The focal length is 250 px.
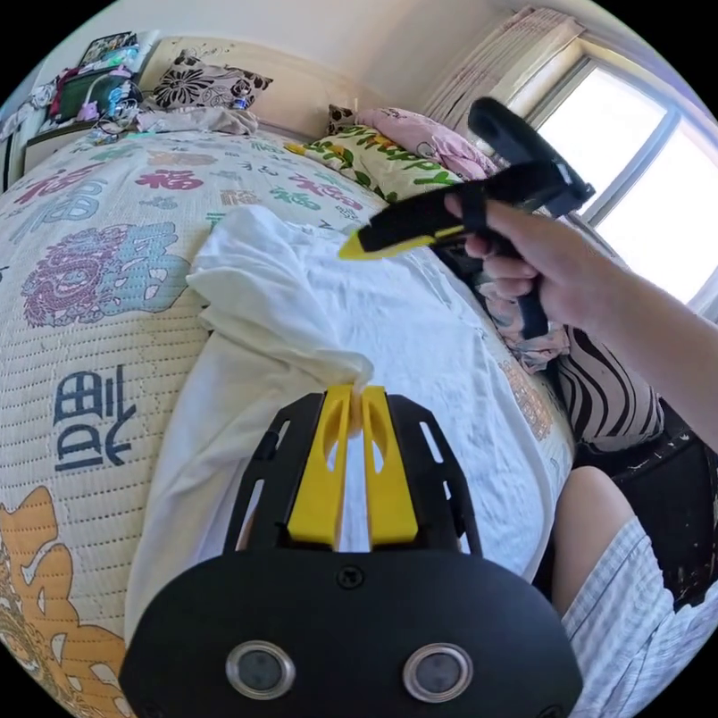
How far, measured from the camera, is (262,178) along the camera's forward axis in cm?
55.8

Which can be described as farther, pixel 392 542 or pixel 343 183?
pixel 343 183

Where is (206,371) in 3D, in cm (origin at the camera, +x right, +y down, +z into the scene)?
(-13.0, 0.8, 19.1)

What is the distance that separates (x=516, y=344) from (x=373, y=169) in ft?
3.718

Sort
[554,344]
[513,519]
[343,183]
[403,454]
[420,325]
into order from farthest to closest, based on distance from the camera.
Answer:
[343,183]
[554,344]
[420,325]
[513,519]
[403,454]

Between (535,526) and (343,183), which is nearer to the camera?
(535,526)

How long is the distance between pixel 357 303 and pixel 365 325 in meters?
0.044

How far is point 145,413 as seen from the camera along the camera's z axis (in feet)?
0.474

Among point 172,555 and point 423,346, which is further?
point 423,346

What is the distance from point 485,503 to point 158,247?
0.523 meters

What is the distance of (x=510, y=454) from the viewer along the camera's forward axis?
335 millimetres

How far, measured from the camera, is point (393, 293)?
16.88 inches

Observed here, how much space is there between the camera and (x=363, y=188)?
3.564ft

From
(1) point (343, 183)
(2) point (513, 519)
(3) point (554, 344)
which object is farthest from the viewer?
(1) point (343, 183)

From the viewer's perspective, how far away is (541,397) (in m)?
0.572

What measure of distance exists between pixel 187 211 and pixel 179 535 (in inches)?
17.84

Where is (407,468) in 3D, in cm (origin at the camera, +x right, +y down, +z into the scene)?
(1.6, 3.5, 7.6)

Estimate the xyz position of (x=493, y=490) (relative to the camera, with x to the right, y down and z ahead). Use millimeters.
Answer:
(177, 168, 271)

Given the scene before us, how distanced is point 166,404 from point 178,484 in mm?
64

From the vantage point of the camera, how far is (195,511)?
0.124m

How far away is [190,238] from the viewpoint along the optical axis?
0.284m

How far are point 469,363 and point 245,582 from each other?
0.437 m

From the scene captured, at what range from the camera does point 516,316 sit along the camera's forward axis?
0.672m
